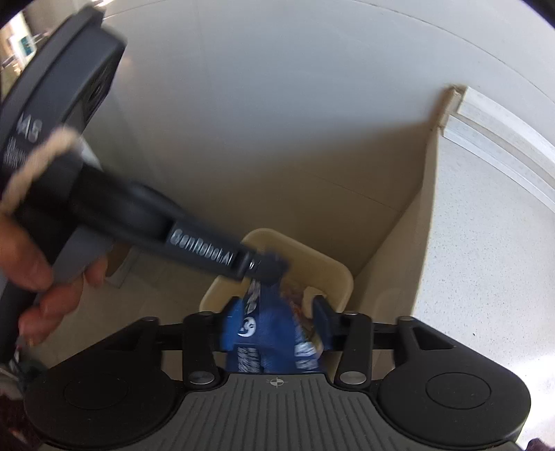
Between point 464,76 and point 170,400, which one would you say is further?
point 464,76

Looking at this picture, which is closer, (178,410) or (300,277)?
(178,410)

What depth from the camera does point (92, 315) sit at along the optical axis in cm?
93.8

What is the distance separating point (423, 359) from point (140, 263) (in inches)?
45.32

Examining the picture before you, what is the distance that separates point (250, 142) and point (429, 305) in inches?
14.96

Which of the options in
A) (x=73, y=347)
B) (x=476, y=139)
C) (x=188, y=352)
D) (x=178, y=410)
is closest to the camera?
(x=178, y=410)

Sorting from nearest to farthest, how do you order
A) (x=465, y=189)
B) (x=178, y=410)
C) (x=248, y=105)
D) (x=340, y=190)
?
(x=178, y=410)
(x=465, y=189)
(x=248, y=105)
(x=340, y=190)

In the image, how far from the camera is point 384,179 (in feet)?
1.149

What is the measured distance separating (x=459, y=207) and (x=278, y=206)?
41.4cm

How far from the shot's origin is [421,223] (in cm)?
17.1

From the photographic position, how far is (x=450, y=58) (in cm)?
16.6

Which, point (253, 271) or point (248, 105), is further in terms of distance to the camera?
point (248, 105)

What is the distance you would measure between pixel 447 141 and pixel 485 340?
18.0 cm

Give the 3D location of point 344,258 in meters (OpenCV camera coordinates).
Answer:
(0.154, 0.041, 0.587)

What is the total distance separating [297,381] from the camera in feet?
0.189

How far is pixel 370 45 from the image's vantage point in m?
0.202

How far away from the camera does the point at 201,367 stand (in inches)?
2.41

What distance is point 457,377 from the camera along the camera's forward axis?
48 mm

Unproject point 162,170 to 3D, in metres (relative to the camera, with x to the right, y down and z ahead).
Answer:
(-0.327, -0.198, 0.664)

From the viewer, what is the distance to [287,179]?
1.508ft

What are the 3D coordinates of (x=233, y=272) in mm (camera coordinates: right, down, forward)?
(-22, 15, 126)

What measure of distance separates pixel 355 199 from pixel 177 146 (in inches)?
15.86

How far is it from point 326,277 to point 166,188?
57.3 cm
